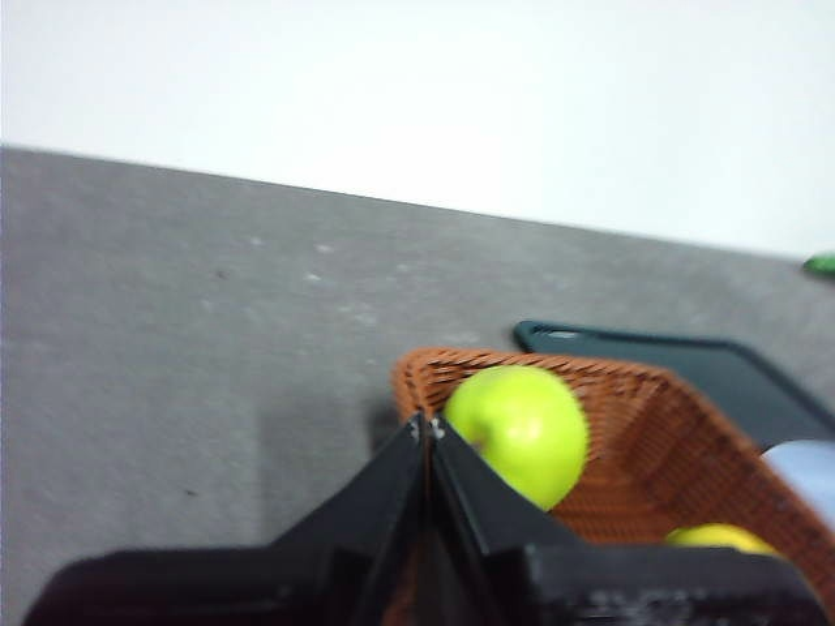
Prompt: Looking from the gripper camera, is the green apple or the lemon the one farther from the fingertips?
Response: lemon

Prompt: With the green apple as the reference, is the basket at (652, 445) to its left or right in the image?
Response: right

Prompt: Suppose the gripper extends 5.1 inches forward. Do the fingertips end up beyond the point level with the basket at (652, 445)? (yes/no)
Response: No

